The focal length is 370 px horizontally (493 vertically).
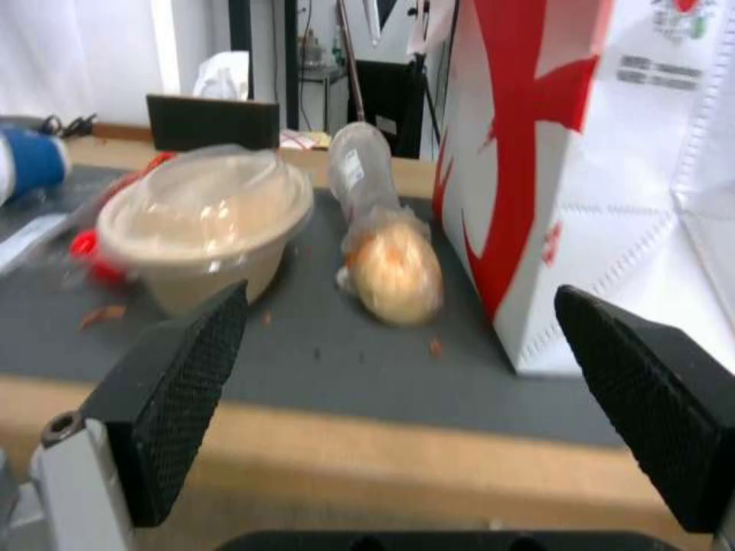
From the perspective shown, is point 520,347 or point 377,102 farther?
point 377,102

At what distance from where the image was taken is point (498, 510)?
19.0 centimetres

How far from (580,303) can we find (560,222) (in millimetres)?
143

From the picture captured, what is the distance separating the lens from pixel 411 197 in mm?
593

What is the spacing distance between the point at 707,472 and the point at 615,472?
0.538 feet

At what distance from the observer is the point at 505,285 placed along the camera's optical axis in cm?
28.4

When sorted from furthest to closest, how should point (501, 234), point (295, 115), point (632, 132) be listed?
point (295, 115) > point (501, 234) > point (632, 132)

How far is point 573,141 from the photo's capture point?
0.719 feet

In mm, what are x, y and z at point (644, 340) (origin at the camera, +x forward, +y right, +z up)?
(87, 65, -12)

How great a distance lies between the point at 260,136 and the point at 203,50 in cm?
31.4

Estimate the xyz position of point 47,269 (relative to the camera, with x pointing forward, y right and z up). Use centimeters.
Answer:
(34.3, -30.3, 0.4)

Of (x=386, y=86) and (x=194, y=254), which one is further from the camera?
(x=386, y=86)

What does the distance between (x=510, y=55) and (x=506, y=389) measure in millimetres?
183

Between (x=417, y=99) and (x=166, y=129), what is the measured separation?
6.079 feet

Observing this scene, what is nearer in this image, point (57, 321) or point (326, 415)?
point (326, 415)

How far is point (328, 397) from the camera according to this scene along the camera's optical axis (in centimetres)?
23.9

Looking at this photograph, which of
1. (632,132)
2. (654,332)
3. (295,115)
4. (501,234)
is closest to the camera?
(654,332)

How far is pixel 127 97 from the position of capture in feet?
2.527

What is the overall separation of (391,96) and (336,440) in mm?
2648

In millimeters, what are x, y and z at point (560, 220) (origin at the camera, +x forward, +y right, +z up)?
(234, 122, 26)

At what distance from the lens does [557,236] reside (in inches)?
9.33

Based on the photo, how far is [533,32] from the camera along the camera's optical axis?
9.75 inches

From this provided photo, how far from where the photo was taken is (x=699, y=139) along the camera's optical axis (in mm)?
224
